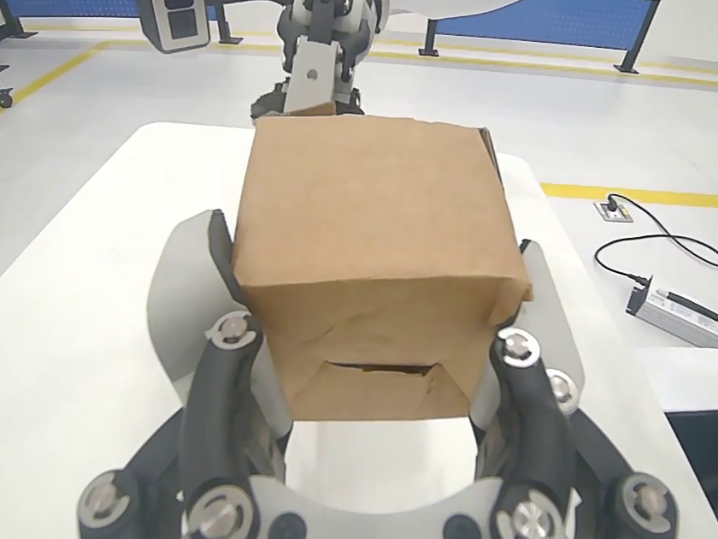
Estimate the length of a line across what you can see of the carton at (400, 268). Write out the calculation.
Physical size: about 7.3 cm
Endpoints: (232, 268), (524, 268)
Size in the image = 524 - 232 = 292 px
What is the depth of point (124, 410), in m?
0.29
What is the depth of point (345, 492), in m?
0.27
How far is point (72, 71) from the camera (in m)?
2.31
